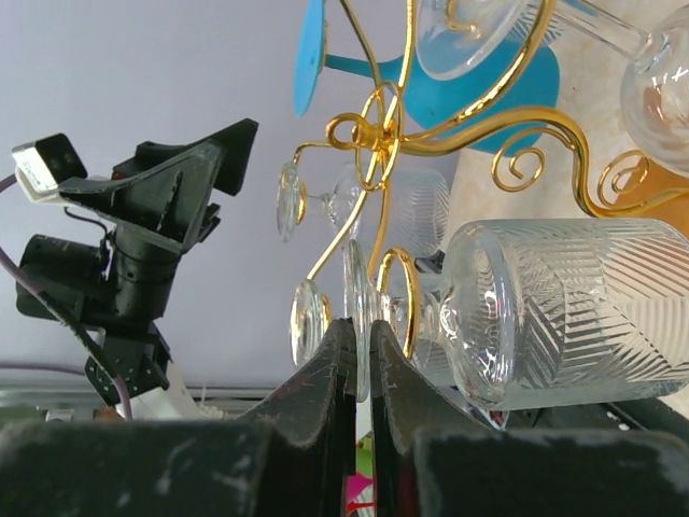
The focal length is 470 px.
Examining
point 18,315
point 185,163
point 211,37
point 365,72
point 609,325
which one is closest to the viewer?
point 609,325

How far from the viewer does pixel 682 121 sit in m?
0.17

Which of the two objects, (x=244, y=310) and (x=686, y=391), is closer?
(x=686, y=391)

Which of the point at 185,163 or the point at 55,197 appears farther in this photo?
the point at 55,197

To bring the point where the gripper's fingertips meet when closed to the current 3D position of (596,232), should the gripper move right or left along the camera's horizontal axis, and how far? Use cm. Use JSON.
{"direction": "right", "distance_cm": 8.2}

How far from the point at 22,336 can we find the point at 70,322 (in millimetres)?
417

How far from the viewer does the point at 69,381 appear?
0.78 metres

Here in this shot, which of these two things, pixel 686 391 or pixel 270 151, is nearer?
pixel 686 391

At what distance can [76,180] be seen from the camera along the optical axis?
37.0 cm

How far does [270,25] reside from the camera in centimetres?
69.3

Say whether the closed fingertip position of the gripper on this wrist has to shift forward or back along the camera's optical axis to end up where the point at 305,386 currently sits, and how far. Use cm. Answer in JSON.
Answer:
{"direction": "back", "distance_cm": 5.9}

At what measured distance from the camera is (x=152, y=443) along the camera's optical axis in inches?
1.31

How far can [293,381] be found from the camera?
9.3 centimetres

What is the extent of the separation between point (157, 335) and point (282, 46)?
467mm

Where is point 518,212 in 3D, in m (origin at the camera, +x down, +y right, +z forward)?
(-0.062, 0.235, 0.614)

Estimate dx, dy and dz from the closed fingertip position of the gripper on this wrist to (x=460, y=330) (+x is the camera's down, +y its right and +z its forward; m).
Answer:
(0.003, 0.033, 0.009)

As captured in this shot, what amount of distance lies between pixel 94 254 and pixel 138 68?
1.191 ft

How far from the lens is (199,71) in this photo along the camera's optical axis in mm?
692

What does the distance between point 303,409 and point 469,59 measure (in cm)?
10.8

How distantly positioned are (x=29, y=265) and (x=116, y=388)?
13.3cm

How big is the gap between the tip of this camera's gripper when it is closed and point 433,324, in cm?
3.0

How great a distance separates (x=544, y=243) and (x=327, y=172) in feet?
2.15

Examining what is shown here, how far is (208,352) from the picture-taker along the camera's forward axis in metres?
0.84

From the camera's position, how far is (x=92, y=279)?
1.394 ft

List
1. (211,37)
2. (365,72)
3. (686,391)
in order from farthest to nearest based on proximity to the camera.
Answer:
(211,37)
(686,391)
(365,72)

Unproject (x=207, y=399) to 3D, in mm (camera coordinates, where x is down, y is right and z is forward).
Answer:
(252, -245, 849)

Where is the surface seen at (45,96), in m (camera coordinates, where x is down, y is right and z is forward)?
(-0.220, -0.405, 0.657)
